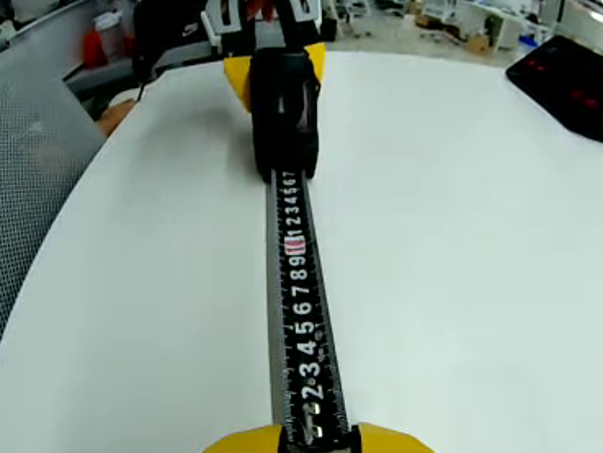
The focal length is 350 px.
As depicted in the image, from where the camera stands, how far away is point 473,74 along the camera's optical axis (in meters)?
0.480

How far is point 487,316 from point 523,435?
0.066 m

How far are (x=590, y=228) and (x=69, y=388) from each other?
0.366m

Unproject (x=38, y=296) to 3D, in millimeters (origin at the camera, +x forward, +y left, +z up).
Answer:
(166, 164, -39)

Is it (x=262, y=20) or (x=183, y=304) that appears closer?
(x=183, y=304)

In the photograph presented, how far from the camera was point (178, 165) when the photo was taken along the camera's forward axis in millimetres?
263

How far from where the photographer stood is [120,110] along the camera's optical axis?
0.768 meters

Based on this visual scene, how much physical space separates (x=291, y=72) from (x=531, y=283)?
199mm

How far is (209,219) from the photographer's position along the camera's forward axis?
0.697 feet

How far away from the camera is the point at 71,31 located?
2.697 ft

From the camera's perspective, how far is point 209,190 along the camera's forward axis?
0.774ft

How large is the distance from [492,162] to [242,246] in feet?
0.739

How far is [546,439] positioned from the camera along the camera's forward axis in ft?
0.342

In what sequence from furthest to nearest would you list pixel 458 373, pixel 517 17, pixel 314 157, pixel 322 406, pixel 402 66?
pixel 517 17 > pixel 402 66 > pixel 314 157 > pixel 458 373 > pixel 322 406

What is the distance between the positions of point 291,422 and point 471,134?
0.309 meters

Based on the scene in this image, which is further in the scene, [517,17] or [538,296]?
[517,17]

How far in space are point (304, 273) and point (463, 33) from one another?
4748 millimetres

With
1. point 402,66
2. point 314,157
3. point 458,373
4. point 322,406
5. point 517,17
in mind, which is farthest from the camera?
point 517,17

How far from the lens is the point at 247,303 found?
6.54 inches

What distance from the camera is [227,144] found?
0.935 ft

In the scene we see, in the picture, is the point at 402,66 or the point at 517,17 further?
the point at 517,17

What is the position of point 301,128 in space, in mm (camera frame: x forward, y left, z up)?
(216, 0, 63)

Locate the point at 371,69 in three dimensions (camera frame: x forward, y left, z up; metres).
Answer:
(0.448, -0.096, 0.224)
